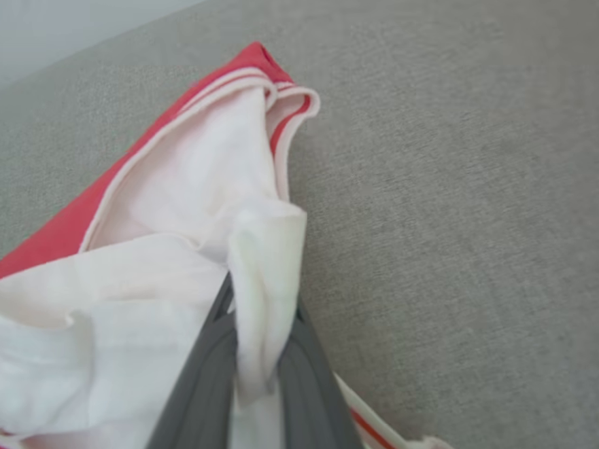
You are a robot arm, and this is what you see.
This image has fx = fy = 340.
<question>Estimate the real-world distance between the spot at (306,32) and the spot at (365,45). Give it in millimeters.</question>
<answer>43mm or so.</answer>
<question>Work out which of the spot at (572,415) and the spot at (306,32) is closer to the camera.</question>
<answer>The spot at (572,415) is nearer the lens.</answer>
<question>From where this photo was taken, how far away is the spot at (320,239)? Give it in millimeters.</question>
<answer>Maybe 162mm.</answer>
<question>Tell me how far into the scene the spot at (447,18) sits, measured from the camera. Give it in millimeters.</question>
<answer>Estimated at 223mm.</answer>
